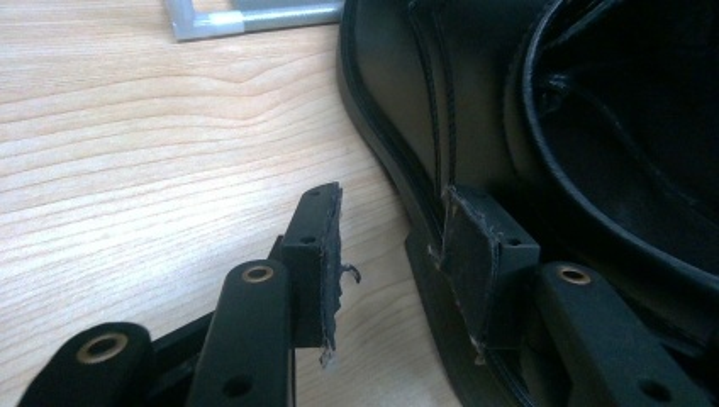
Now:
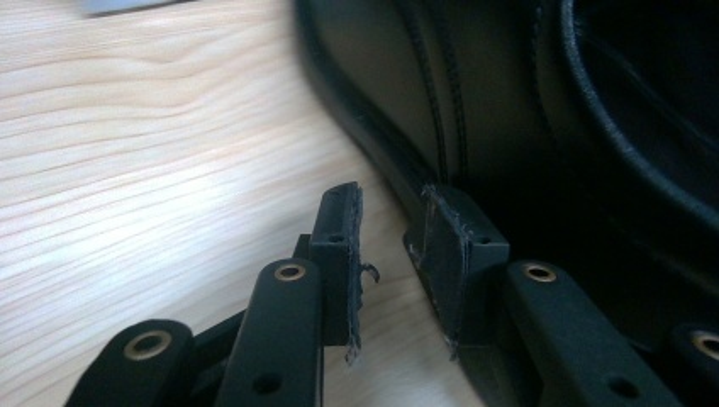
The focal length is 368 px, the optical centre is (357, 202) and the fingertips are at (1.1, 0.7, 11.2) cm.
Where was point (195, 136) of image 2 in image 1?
[260, 145]
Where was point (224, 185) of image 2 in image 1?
[275, 189]
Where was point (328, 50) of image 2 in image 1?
[364, 77]
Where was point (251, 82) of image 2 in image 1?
[308, 103]
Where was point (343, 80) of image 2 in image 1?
[370, 103]
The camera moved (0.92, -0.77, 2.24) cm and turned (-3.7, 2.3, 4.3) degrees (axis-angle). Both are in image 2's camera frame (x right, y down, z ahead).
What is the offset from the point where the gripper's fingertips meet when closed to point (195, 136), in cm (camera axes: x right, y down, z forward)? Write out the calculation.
Match in image 1: (260, 145)
Lens distortion: small
With the camera's turn undone = (260, 145) rotated by (3.7, -2.3, -4.3) degrees = (238, 128)
Parallax in x = 238 - 195 = 43 px
Pixels from centre = 238 - 357 = -119 px
Depth = (focal length · move right - pixels from centre · move ahead) / parallax = (368 · 0.92 - (-119) · 2.24) / 43 = (338.56 - (-266.56)) / 43 = 605.12 / 43 = 14.1 cm
Right of the camera = (x - centre x) · depth / focal length = (195 - 357) · 14.1 / 368 = -6.2 cm
Down from the camera = (y - centre y) · depth / focal length = (136 - 202) · 14.1 / 368 = -2.5 cm
Offset = (right, down, depth) - fingertips = (-6.2, -2.5, 14.1) - (1.1, 0.7, 11.2) = (-7.3, -3.2, 2.9) cm
Between the fingers? no
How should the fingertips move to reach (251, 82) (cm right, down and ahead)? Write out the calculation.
Match in image 1: (308, 103)
Lens distortion: small
With the camera's turn undone = (308, 103) rotated by (3.7, -2.3, -4.3) degrees = (283, 81)
Parallax in x = 283 - 251 = 32 px
Pixels from centre = 283 - 357 = -74 px
Depth = (focal length · move right - pixels from centre · move ahead) / parallax = (368 · 0.92 - (-74) · 2.24) / 32 = (338.56 - (-165.76)) / 32 = 504.32 / 32 = 15.8 cm
Right of the camera = (x - centre x) · depth / focal length = (251 - 357) · 15.8 / 368 = -4.6 cm
Down from the camera = (y - centre y) · depth / focal length = (82 - 202) · 15.8 / 368 = -5.2 cm
Offset = (right, down, depth) - fingertips = (-4.6, -5.2, 15.8) - (1.1, 0.7, 11.2) = (-5.7, -5.9, 4.6) cm
Between the fingers? no
